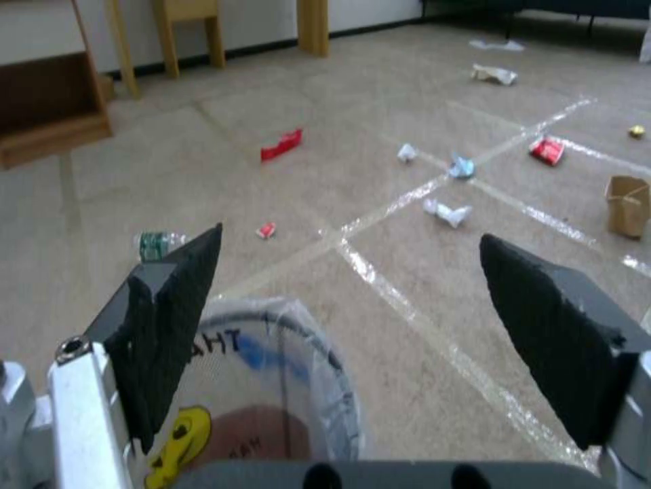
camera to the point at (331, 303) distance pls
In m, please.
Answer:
Approximately 0.750 m
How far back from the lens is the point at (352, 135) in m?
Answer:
Approximately 1.418 m
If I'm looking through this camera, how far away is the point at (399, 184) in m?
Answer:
Approximately 1.117 m
